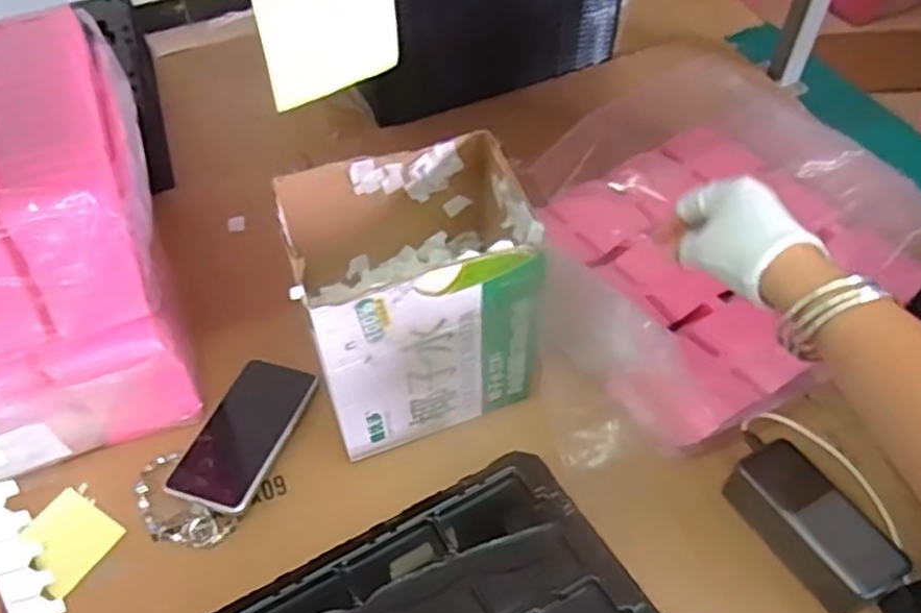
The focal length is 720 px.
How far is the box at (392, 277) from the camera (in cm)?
61.9
